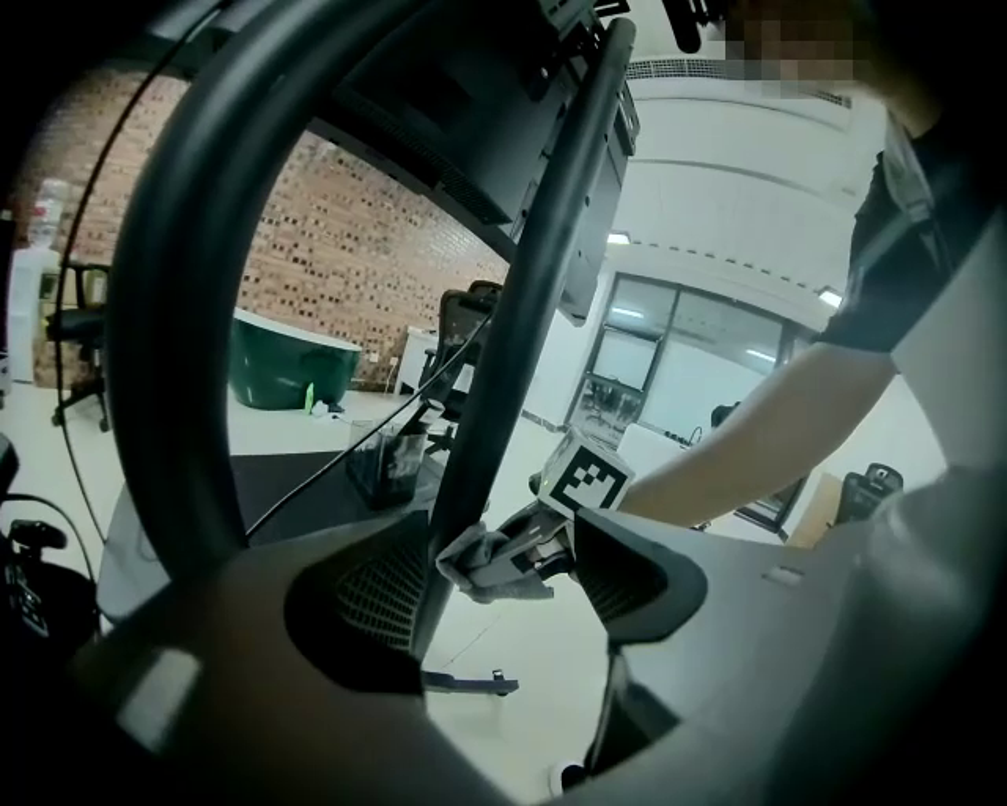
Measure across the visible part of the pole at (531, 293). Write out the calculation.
True span ≈ 4.7 cm
Edges: (505, 284), (557, 302)
Span in pixels = √((557 - 505)² + (302 - 284)²) = 55 px
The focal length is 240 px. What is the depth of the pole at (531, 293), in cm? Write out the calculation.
Distance = focal length · true span / span in pixels = 240 · 4.7 / 55 = 20.5 cm
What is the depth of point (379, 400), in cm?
240.0
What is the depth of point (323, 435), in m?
1.372
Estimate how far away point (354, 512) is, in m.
0.254
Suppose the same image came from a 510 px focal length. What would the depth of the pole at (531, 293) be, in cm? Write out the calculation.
Distance = focal length · true span / span in pixels = 510 · 4.7 / 55 = 43.6 cm
